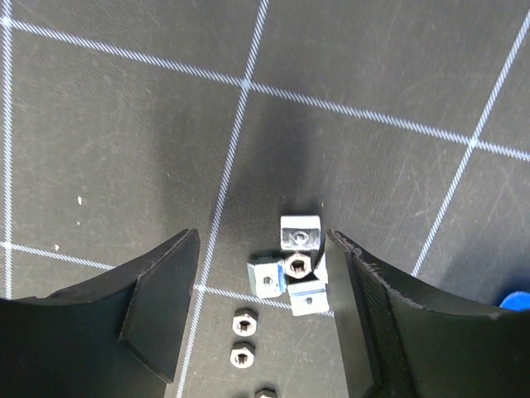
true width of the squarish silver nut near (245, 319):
1.3 centimetres
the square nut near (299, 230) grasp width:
1.9 centimetres
